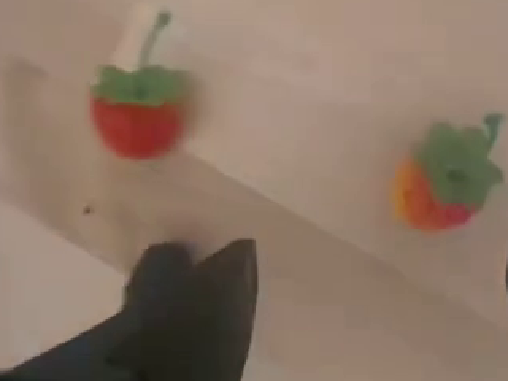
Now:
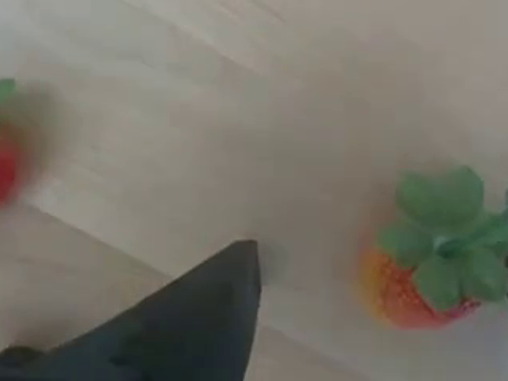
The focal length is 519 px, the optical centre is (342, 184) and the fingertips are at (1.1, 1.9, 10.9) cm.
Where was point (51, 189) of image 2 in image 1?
[201, 142]
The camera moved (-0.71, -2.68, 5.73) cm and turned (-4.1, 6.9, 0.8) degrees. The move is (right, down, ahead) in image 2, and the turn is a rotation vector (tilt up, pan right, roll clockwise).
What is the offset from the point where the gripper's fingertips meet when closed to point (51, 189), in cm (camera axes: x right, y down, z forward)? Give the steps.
Same point in image 1: (201, 142)
Lens distortion: small
Without the rotation = (201, 142) rotated by (4.1, -6.9, -0.8) degrees = (129, 104)
Disparity in y = 104 − 189 = -85 px
Pixels from centre = 104 − 184 = -80 px
Depth = (focal length × move down − pixels from centre × move ahead) / disparity = (519 × (-2.68) − (-80) × 5.73) / (-85) = (-1390.92 − (-458.4)) / (-85) = -932.52 / (-85) = 11.0 cm
Right of the camera = (x − centre x) × depth / focal length = (51 − 342) × 11.0 / 519 = -6.2 cm
Down from the camera = (y − centre y) × depth / focal length = (189 − 184) × 11.0 / 519 = 0.1 cm
Offset = (right, down, depth) − fingertips = (-6.2, 0.1, 11.0) − (1.1, 1.9, 10.9) = (-7.3, -1.8, 0.1) cm
Is that point where the fingertips would close? no
